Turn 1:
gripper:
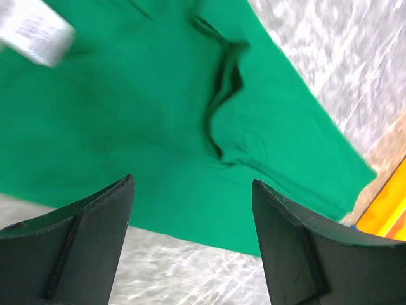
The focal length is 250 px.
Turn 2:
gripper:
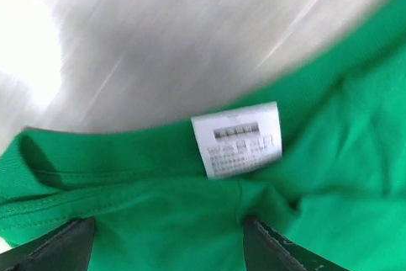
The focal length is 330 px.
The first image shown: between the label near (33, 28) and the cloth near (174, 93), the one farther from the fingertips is the label.
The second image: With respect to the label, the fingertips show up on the left side of the frame.
